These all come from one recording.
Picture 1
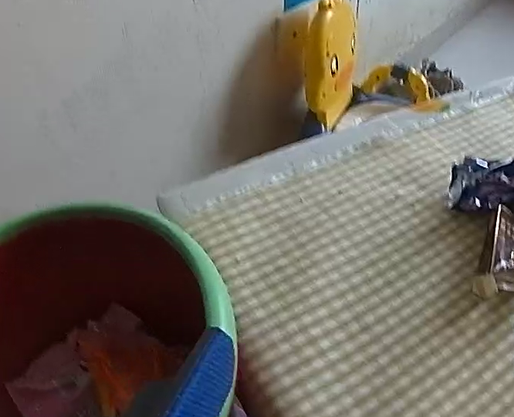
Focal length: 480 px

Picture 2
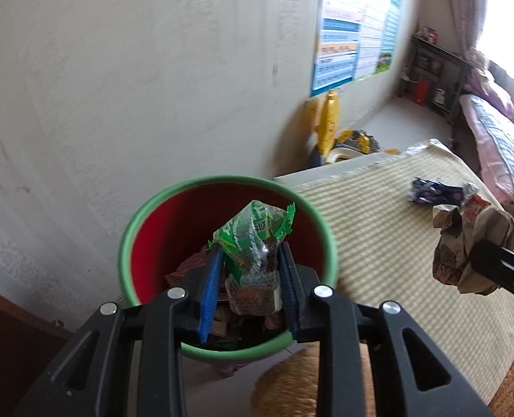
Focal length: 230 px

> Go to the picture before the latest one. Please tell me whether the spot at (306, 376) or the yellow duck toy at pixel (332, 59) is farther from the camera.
The yellow duck toy at pixel (332, 59).
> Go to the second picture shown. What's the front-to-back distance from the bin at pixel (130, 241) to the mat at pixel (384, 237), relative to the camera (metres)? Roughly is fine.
0.05 m.
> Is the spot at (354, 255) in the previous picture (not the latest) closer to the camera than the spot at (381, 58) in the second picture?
Yes.
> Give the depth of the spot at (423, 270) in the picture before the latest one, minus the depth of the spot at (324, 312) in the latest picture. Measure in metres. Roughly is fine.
0.26 m.
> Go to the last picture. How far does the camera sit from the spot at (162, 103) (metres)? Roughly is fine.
0.35 m.
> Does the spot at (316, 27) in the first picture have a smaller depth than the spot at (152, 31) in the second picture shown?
No.
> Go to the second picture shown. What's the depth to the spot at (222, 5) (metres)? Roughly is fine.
0.29 m.
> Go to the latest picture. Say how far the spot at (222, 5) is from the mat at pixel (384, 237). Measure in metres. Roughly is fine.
0.48 m.
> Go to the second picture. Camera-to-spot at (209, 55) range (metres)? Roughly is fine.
0.35 m.
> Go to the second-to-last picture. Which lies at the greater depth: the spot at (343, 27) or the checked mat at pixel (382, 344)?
The spot at (343, 27).
